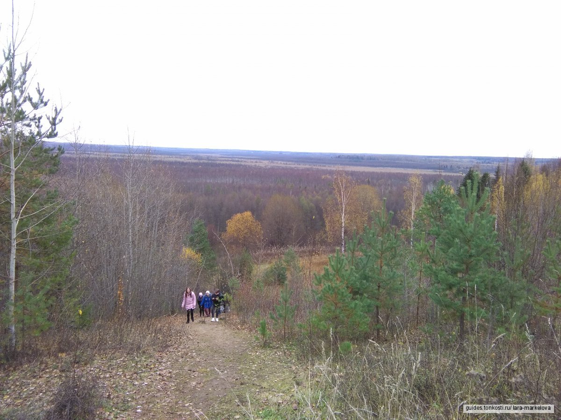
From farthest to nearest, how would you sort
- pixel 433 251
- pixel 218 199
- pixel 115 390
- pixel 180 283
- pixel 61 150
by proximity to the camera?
pixel 218 199, pixel 180 283, pixel 61 150, pixel 433 251, pixel 115 390

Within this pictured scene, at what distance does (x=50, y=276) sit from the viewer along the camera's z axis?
936cm

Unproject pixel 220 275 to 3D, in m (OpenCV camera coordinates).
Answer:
(-3.72, 4.04, 23.27)

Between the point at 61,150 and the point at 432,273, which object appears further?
the point at 61,150

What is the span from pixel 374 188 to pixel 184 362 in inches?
1750

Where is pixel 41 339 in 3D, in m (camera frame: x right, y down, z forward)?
(-5.45, 2.95, 8.58)

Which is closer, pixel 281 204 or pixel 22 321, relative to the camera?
pixel 22 321

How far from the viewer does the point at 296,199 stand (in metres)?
60.6

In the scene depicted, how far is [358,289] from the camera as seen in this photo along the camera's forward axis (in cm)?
845

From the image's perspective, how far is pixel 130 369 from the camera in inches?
302

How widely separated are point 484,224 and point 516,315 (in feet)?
6.08

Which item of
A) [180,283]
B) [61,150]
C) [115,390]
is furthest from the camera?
[180,283]

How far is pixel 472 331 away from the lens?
24.8ft

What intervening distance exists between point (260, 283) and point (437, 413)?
1247 centimetres

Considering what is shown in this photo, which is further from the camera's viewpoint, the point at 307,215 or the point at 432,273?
the point at 307,215

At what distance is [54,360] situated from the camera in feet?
25.2

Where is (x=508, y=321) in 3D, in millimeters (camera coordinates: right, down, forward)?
(4357, 2132, 7188)

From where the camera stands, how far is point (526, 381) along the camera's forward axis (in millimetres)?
3186

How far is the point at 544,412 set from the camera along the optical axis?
2.90m

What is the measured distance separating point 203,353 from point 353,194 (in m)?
31.9

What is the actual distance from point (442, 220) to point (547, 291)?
118 inches

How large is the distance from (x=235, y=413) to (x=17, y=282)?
645 cm

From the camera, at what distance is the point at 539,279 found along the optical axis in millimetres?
8758
